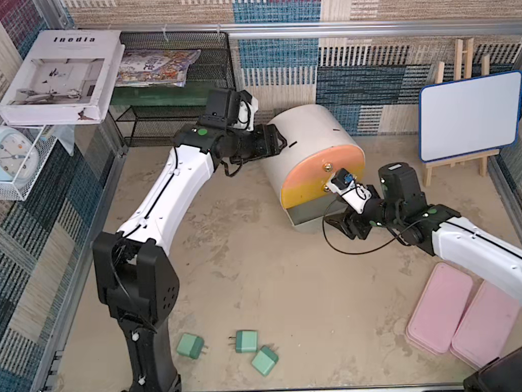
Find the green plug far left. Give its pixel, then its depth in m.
(192, 346), 0.820 m
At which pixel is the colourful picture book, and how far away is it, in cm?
(142, 67), 85.9 cm
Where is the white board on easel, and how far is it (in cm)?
(466, 117), 101.9 cm
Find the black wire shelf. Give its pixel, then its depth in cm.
(144, 116), 117.9 cm
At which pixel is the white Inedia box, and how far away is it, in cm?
(70, 78), 76.2 cm
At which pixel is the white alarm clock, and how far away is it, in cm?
(0, 154), 65.7 cm
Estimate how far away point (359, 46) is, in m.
1.026
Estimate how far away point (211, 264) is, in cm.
96.8
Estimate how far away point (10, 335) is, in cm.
78.3
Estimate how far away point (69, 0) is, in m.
0.902
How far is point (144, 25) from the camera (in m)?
0.952
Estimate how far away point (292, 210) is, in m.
0.952
